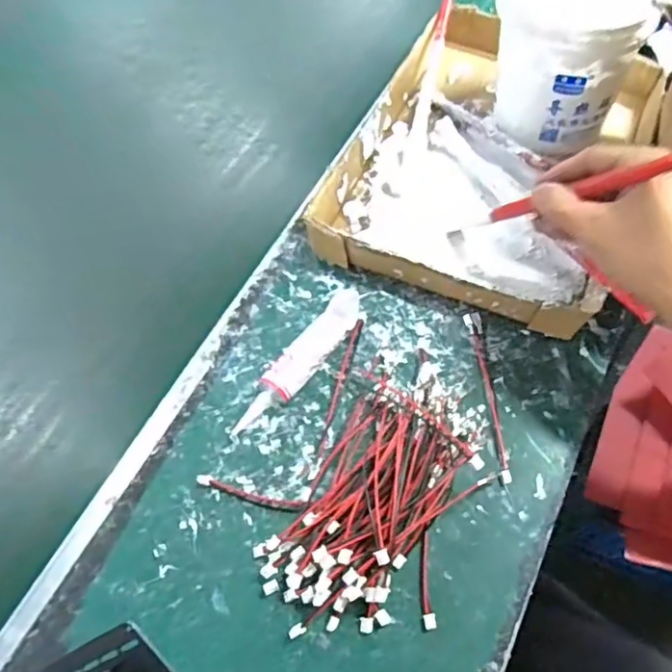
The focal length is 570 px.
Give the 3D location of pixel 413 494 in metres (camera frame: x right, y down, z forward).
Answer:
(0.049, 0.100, 0.348)

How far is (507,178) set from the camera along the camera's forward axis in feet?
1.654

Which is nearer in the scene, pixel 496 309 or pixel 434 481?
pixel 434 481

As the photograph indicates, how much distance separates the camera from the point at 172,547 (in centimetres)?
38.1

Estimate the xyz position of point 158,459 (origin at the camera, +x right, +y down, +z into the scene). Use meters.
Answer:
(-0.121, 0.088, 0.415)

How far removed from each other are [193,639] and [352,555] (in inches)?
4.30

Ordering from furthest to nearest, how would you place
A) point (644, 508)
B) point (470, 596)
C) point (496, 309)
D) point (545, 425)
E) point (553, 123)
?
point (644, 508) → point (553, 123) → point (496, 309) → point (545, 425) → point (470, 596)

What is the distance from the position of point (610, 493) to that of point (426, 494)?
61.2 cm

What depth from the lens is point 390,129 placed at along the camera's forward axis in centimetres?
55.7

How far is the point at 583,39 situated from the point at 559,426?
29.0cm

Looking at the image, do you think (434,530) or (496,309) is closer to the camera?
(434,530)

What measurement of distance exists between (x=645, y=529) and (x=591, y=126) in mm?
585

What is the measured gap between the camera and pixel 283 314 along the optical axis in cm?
46.6

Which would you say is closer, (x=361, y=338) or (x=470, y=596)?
(x=470, y=596)

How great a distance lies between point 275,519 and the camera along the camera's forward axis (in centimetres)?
38.0

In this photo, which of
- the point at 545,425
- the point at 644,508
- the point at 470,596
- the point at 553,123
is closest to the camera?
the point at 470,596

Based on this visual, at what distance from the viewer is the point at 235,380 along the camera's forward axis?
43.9 cm

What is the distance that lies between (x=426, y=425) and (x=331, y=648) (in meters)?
0.148

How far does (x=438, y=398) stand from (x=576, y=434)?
10.6 centimetres

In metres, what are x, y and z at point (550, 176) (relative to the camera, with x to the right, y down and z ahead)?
(0.141, -0.103, 0.369)

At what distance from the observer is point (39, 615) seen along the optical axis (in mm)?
374

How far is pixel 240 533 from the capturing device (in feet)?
1.244

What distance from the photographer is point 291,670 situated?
1.085ft
